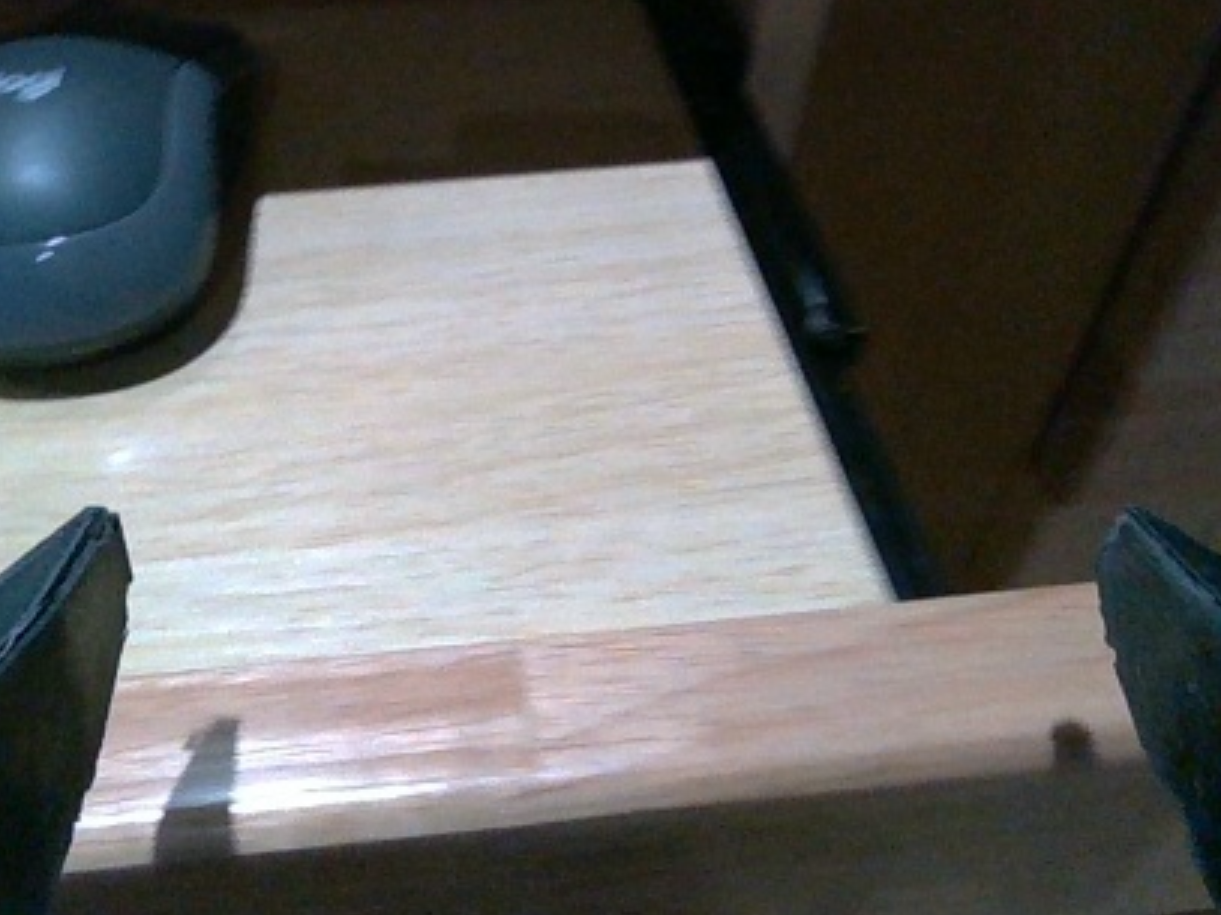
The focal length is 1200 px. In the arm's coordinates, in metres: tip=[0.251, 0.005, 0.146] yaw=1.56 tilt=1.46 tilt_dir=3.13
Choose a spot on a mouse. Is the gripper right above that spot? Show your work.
Mouse: pixel (52, 238)
Where the gripper would land: (585, 806)
Gap right in the image ≈ -0.075 m
Gap up in the image ≈ 0.079 m
Image right, in the arm's axes = (cos(yaw), sin(yaw)) = (cos(1.56), sin(1.56)) = (0.011, 1.000)
Image up, in the arm's axes = (-sin(yaw), cos(yaw)) = (-1.000, 0.011)
Move = gap right × image right + gap up × image up = -0.075 × (0.011, 1.000) + 0.079 × (-1.000, 0.011) = (-0.080, -0.074) m
Target = tip + move = (0.251, 0.005) + (-0.080, -0.074) = (0.171, -0.069) m
Distance to move = √((-0.080)² + (-0.074)²) = 0.109 m
Lined up (within 0.02 m)? 0.109 ≥ 0.02, so no
